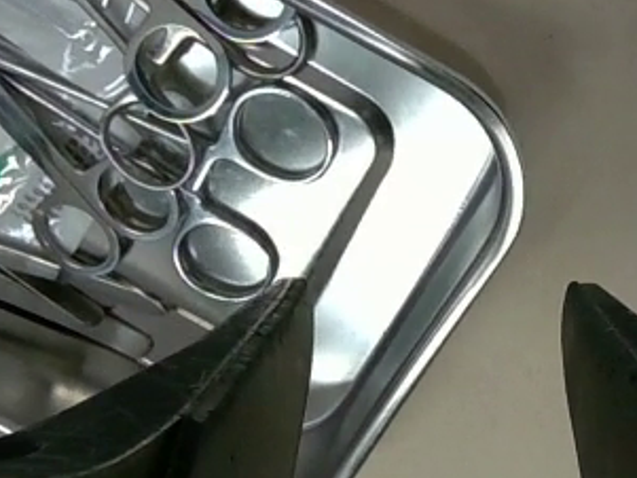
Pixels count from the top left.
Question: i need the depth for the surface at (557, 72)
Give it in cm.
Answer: About 20.2 centimeters from the camera.

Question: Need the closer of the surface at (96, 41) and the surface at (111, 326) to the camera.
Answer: The surface at (96, 41) is closest.

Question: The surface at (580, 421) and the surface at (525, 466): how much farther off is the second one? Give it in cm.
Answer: The surface at (525, 466) is 13.8 centimeters farther back.

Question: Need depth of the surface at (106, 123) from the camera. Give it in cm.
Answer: Its depth is about 24.2 centimeters.

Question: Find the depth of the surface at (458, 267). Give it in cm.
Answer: Around 23.4 centimeters.

